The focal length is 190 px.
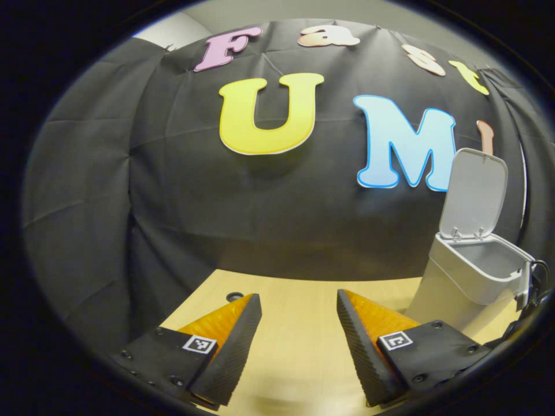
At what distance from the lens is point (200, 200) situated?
56.9 centimetres

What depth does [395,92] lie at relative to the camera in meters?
0.374

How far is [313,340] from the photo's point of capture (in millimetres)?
309

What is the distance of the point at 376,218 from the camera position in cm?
46.5

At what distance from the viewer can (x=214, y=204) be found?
560mm

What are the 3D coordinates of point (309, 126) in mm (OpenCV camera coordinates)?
(84, -260, 459)

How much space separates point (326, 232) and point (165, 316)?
102.9cm

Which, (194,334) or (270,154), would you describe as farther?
(270,154)

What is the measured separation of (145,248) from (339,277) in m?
0.851

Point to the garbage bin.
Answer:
(467,277)

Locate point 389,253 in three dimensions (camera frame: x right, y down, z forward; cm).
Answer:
(34.8, 16.2, 47.6)

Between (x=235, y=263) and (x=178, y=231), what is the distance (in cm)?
26.0

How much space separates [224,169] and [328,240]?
39.2 centimetres

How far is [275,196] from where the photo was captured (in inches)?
20.28

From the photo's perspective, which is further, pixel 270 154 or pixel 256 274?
pixel 256 274

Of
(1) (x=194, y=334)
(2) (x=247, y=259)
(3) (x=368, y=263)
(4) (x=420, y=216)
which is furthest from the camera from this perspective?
(2) (x=247, y=259)

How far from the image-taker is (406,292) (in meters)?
0.418

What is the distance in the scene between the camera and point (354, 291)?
475mm
